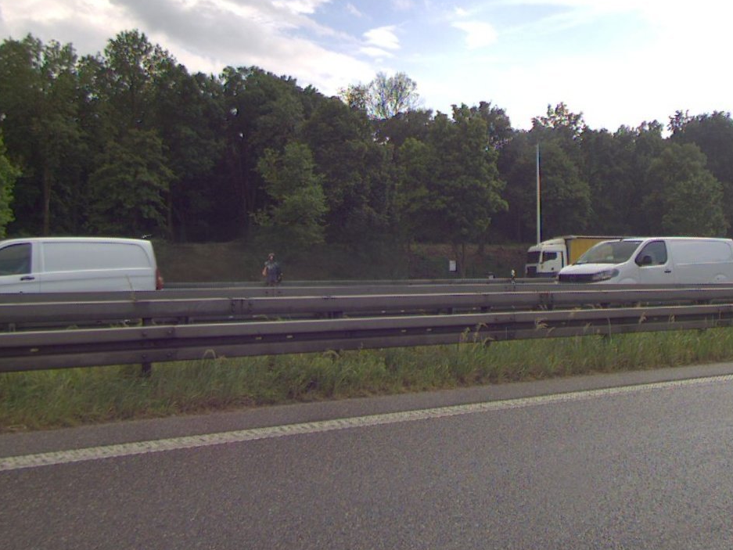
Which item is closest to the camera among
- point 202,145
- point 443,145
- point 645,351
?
point 645,351

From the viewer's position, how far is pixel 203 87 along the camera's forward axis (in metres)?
69.4

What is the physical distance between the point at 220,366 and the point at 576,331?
4.79 meters

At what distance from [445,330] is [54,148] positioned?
206ft

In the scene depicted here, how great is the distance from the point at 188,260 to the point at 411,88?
59.1 meters

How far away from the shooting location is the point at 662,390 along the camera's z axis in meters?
7.61

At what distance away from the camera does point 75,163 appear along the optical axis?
249ft

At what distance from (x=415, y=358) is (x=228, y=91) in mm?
65435

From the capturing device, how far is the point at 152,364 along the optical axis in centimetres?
732

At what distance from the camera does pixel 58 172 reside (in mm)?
74810

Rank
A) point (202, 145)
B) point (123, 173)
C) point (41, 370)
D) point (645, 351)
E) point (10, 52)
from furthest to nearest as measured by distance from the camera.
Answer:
point (202, 145)
point (10, 52)
point (123, 173)
point (645, 351)
point (41, 370)

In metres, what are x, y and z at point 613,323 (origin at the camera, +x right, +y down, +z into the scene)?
(3.17, 0.59, 9.86)

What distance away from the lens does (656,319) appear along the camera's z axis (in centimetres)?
1028

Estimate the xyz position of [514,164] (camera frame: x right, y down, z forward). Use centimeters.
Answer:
(1440, -1032, 7425)

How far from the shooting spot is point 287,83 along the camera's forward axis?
73286mm

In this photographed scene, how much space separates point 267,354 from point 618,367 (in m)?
4.26

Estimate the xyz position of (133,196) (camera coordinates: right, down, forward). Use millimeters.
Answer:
(-18440, -5950, 61025)

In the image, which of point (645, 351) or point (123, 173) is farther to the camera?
point (123, 173)

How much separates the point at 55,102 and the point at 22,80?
3.05m

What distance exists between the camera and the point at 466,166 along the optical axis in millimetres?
43964

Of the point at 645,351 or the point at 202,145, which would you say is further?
the point at 202,145

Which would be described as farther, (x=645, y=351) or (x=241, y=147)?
(x=241, y=147)

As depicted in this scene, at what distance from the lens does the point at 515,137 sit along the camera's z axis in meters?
74.6
